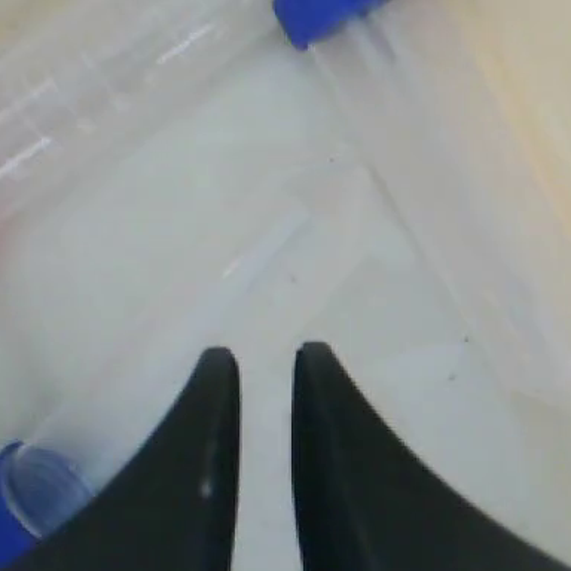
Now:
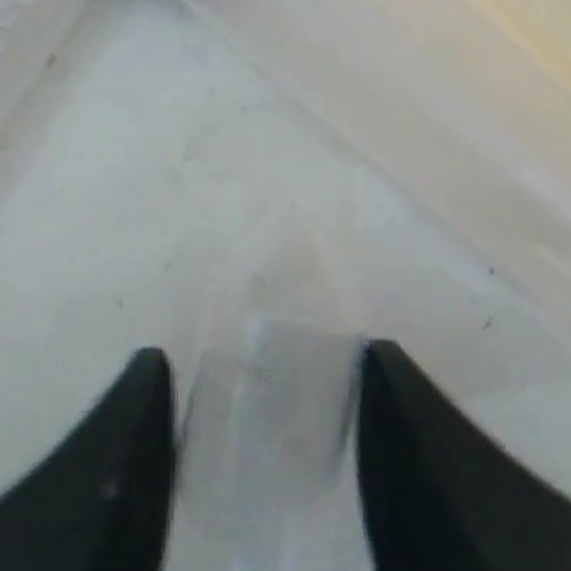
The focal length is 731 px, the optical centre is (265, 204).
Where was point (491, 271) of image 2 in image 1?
[467, 338]
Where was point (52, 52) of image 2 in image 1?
[212, 71]
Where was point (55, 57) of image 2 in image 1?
[213, 75]
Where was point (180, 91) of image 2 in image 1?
[292, 131]
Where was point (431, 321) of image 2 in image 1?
[412, 359]
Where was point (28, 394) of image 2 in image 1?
[98, 310]
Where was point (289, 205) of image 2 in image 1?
[340, 240]
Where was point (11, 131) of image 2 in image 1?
[160, 115]
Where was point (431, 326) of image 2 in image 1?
[411, 363]
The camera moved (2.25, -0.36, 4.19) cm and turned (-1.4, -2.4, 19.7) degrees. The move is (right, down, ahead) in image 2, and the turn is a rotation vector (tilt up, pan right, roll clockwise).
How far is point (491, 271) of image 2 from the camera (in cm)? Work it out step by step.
In image 1: (467, 338)
Lens distortion: small
With the camera's turn undone = (467, 338) rotated by (1.4, 2.4, -19.7) degrees = (530, 240)
Shift in x = 530 - 491 = 39 px
Pixels from centre = 530 - 265 = 265 px
Depth = (focal length * move right - pixels from centre * move ahead) / shift = (731 * 2.25 - 265 * 4.19) / 39 = (1644.75 - 1110.35) / 39 = 534.4 / 39 = 13.7 cm
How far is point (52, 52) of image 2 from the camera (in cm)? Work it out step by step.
In image 1: (212, 71)
Lens distortion: small
With the camera's turn undone = (212, 71) rotated by (1.4, 2.4, -19.7) degrees = (197, 74)
Shift in x = 197 - 52 = 145 px
Pixels from centre = 197 - 265 = -68 px
Depth = (focal length * move right - pixels from centre * move ahead) / shift = (731 * 2.25 - (-68) * 4.19) / 145 = (1644.75 - (-284.92)) / 145 = 1929.67 / 145 = 13.3 cm
